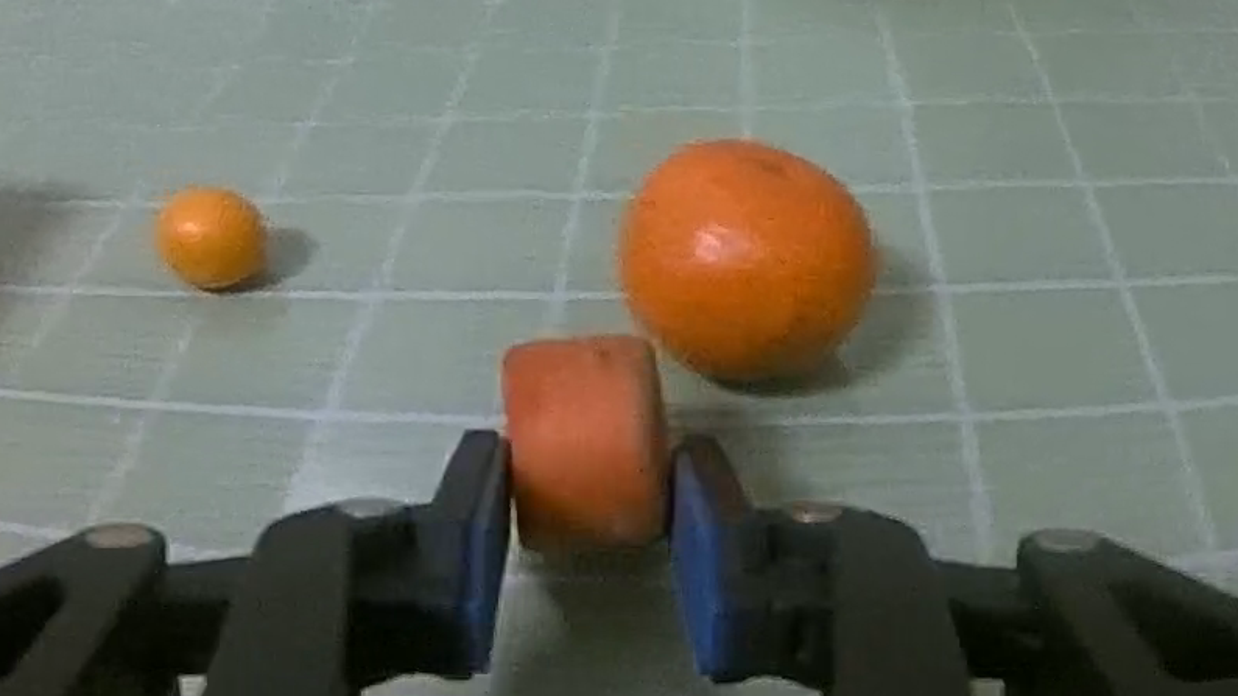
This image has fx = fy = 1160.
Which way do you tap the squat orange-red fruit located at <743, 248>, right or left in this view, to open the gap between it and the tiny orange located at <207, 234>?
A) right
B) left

A)

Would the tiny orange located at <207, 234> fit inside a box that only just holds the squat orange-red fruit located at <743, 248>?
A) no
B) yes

B)

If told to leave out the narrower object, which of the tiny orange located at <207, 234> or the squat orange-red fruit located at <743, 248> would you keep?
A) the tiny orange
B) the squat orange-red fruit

B)

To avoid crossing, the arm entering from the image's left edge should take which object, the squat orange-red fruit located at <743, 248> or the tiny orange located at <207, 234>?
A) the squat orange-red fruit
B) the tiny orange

B)

